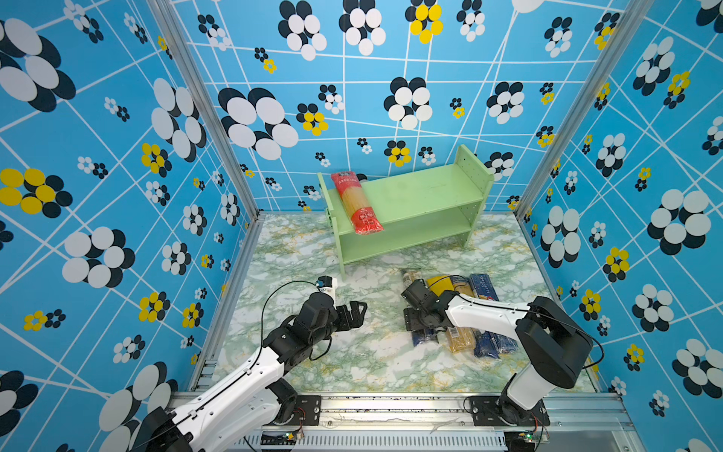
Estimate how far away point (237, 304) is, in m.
0.960
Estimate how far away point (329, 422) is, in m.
0.733
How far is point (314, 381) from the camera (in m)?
0.804
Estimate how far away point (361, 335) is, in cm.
88.8
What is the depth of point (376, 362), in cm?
83.5
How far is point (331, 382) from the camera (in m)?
0.802
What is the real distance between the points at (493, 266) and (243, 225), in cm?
103.4
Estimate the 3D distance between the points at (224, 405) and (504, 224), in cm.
113.8
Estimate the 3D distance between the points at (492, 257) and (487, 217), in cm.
22.5
